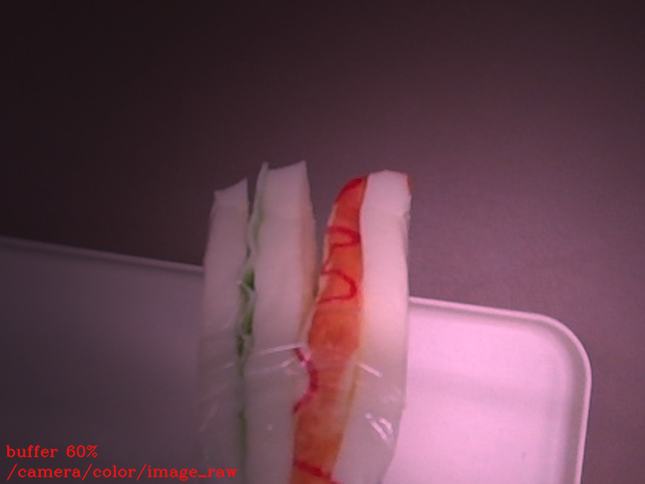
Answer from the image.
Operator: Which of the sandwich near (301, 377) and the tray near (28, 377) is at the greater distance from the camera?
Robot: tray
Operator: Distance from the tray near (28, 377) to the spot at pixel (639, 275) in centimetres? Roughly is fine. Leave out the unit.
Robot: 35
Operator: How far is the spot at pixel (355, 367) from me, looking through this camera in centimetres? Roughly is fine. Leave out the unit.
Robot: 12
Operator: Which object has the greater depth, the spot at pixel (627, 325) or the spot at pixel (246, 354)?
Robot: spot at pixel (627, 325)
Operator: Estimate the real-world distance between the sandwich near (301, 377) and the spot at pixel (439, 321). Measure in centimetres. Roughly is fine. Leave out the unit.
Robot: 22
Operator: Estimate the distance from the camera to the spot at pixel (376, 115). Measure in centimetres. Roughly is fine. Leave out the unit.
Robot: 35
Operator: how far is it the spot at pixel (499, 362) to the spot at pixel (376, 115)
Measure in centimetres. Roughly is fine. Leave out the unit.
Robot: 16
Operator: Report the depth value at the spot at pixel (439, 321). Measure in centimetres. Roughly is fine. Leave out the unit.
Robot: 33
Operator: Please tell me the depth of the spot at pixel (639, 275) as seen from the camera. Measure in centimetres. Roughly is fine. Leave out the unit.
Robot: 33
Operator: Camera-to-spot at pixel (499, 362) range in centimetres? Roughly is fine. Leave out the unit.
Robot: 33
